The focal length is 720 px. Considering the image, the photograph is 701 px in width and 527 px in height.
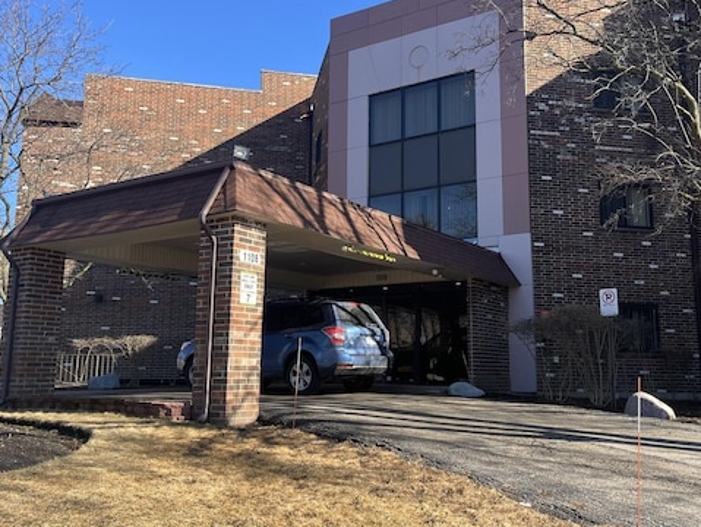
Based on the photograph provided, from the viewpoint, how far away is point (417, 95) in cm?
1963

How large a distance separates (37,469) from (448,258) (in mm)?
9567

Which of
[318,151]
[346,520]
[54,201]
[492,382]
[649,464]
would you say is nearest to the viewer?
[346,520]

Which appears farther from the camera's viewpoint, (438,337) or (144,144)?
(144,144)

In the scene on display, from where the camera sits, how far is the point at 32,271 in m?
11.0

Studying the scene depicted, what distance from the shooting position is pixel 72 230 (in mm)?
10242

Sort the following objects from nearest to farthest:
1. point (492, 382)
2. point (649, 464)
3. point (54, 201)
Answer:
point (649, 464) → point (54, 201) → point (492, 382)

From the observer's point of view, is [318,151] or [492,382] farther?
[318,151]

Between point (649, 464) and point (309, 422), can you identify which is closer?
point (649, 464)

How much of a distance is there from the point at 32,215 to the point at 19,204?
1314 cm

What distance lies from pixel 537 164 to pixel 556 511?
1357cm

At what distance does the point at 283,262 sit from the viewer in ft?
47.5

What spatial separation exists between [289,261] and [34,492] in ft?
31.0

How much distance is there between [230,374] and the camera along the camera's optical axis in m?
8.52

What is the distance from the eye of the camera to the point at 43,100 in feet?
80.0

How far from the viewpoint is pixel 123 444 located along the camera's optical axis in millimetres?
7027

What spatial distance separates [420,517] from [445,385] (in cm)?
1261

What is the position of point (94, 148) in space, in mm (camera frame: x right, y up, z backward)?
(-8303, 3733, -23310)

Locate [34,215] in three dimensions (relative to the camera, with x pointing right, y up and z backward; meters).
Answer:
(-4.87, 0.74, -11.13)

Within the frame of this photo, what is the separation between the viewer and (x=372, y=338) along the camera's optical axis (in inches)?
499

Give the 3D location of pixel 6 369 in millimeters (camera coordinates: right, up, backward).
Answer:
(-5091, -1567, -10757)

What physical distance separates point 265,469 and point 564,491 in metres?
2.50

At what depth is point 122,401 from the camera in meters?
9.37
